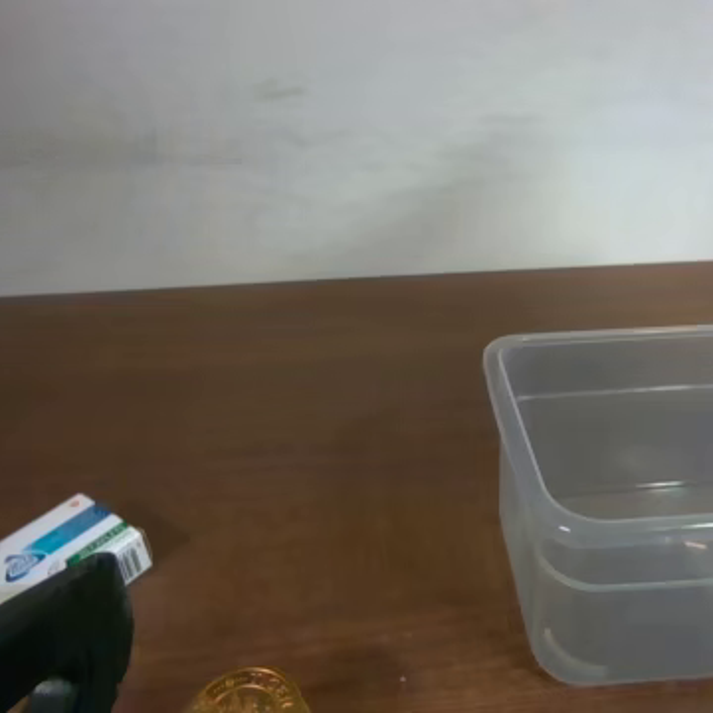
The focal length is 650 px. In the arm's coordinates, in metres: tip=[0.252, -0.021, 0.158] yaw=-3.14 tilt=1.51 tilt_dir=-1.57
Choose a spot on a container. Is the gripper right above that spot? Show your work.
Container: at (710, 442)
Where the gripper would land: below the image
Error right in the image ≈ 0.143 m
Error up in the image ≈ 0.214 m
Image right, in the arm's axes = (cos(yaw), sin(yaw)) = (cos(-3.14), sin(-3.14)) = (-1.000, -0.002)
Image up, in the arm's axes = (-sin(yaw), cos(yaw)) = (0.002, -1.000)
Move = error right × image right + error up × image up = 0.143 × (-1.000, -0.002) + 0.214 × (0.002, -1.000) = (-0.143, -0.214) m
Goal = tip + move = (0.252, -0.021) + (-0.143, -0.214) = (0.109, -0.235) m
Distance to move = √((-0.143)² + (-0.214)²) = 0.257 m
Lined up (within 0.02 m)? 0.257 ≥ 0.02, so no
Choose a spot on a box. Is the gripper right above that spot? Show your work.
Box: at (80, 531)
Where the gripper would land: below the image
Error right in the image ≈ -0.172 m
Error up in the image ≈ 0.154 m
Image right, in the arm's axes = (cos(yaw), sin(yaw)) = (cos(-3.14), sin(-3.14)) = (-1.000, -0.002)
Image up, in the arm's axes = (-sin(yaw), cos(yaw)) = (0.002, -1.000)
Move = error right × image right + error up × image up = -0.172 × (-1.000, -0.002) + 0.154 × (0.002, -1.000) = (0.172, -0.154) m
Goal = tip + move = (0.252, -0.021) + (0.172, -0.154) = (0.424, -0.175) m
Distance to move = √(0.172² + (-0.154)²) = 0.231 m
Lined up (within 0.02 m)? 0.231 ≥ 0.02, so no
